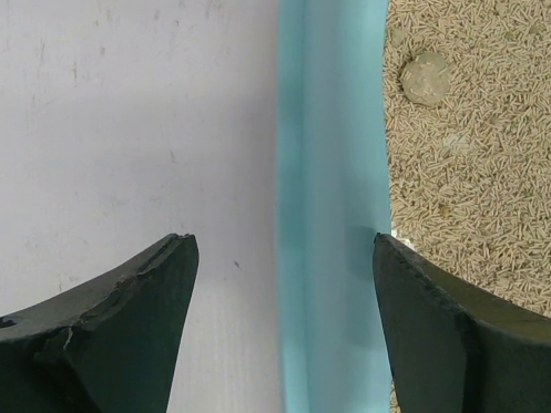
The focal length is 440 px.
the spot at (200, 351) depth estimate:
320 millimetres
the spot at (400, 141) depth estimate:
292 millimetres
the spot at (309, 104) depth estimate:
199 millimetres
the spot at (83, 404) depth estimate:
73 millimetres
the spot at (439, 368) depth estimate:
85 millimetres
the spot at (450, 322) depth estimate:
79 millimetres
